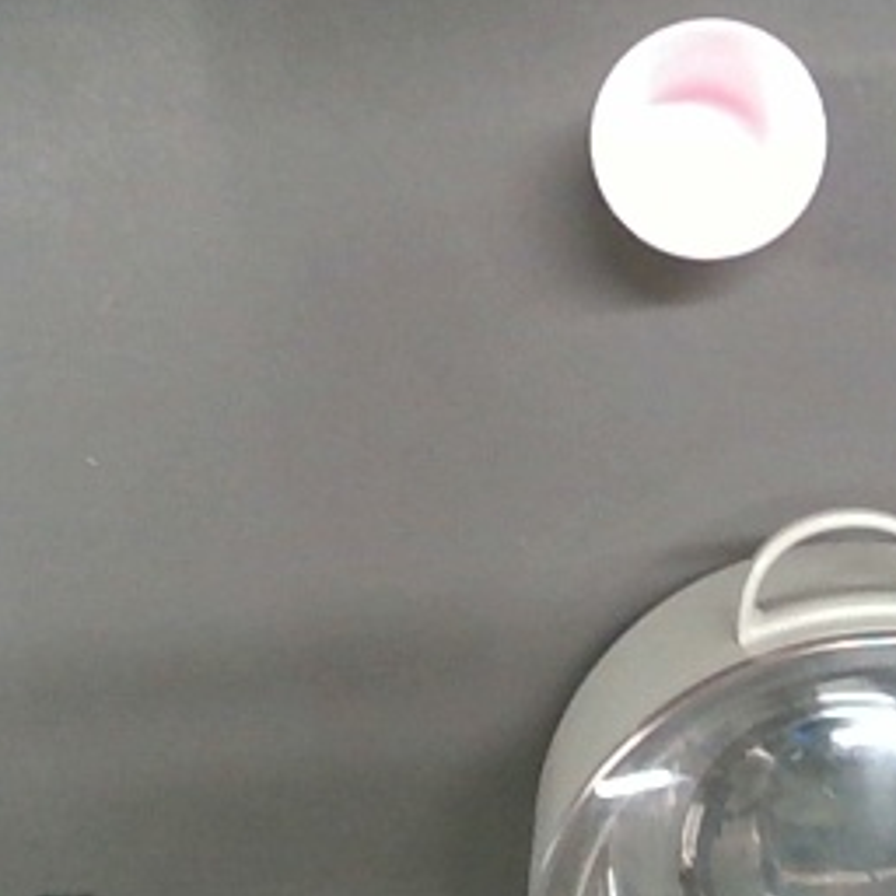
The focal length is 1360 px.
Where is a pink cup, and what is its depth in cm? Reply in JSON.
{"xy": [708, 138], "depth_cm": 52.4}
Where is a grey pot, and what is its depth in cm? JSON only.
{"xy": [785, 831], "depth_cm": 55.2}
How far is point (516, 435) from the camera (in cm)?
54.8
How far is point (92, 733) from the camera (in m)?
0.58
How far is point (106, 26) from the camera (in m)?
0.53
